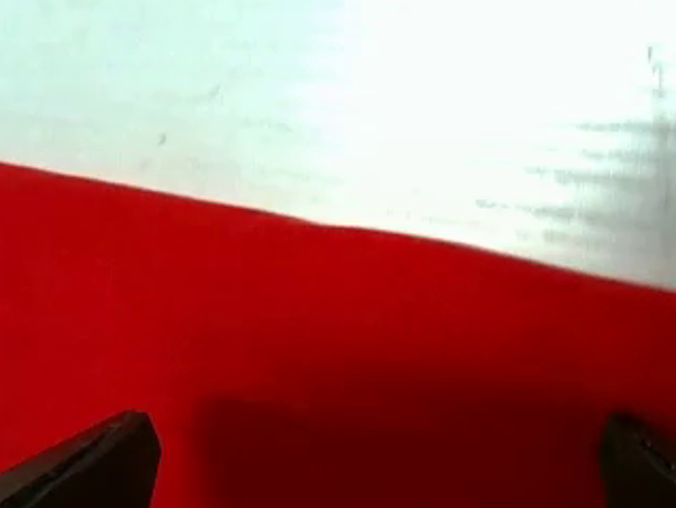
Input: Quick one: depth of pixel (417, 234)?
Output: Approximately 6.2 in.
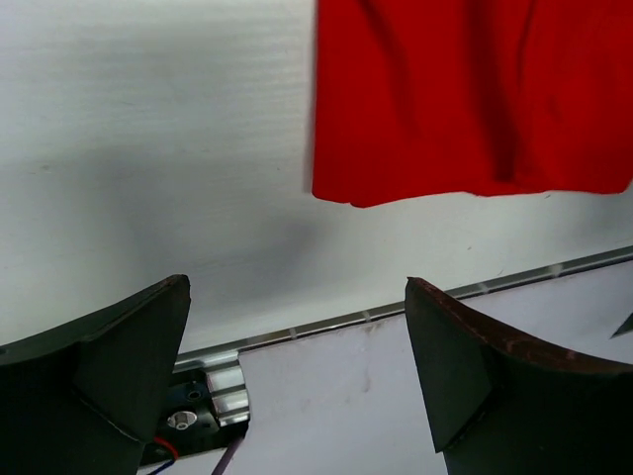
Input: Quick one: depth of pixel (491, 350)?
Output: Approximately 3.1 in.
